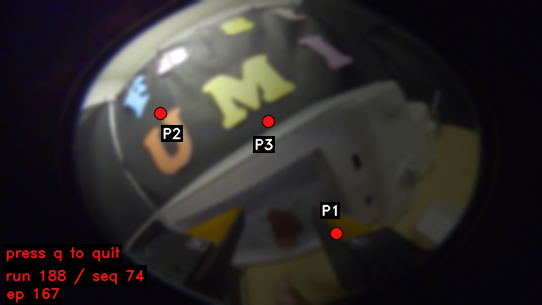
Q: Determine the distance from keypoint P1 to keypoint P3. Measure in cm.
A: Best guess: 50.7 centimetres.
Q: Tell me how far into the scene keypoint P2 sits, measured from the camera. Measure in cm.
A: Estimated at 49.5 centimetres.
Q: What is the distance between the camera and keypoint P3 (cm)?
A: Keypoint P3 sits about 53.4 centimetres away.
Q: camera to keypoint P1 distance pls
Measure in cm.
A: 8.3 centimetres from the camera.
